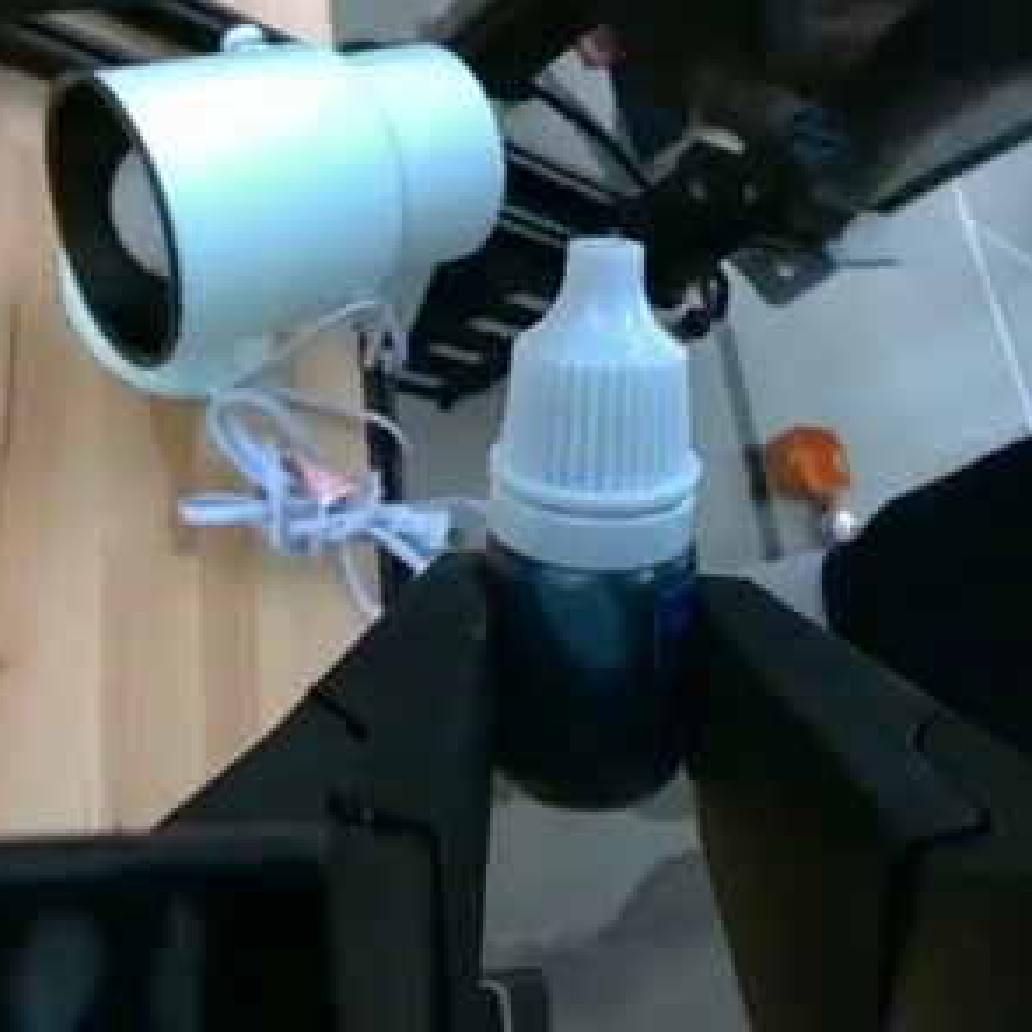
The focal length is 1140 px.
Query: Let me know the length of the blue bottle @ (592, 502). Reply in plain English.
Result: I make the blue bottle @ (592, 502) about 4.7 centimetres.
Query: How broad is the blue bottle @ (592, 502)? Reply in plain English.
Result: Somewhere near 1.6 centimetres.
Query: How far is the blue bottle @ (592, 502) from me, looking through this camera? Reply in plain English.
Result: 8.9 centimetres.
